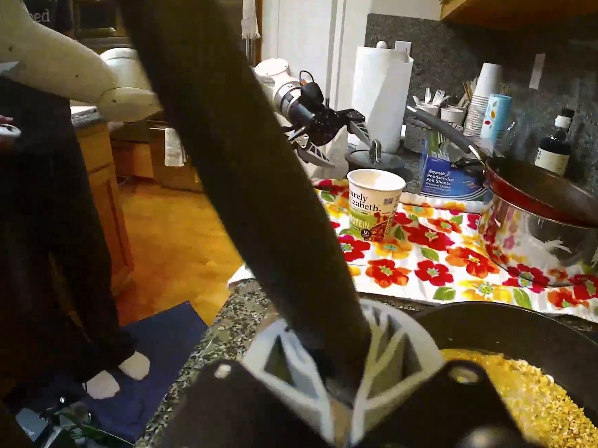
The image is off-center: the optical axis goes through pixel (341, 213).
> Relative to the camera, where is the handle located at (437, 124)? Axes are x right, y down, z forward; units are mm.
(171, -158, 589)
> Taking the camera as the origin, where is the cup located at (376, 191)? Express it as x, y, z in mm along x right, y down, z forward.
(51, -32, 488)
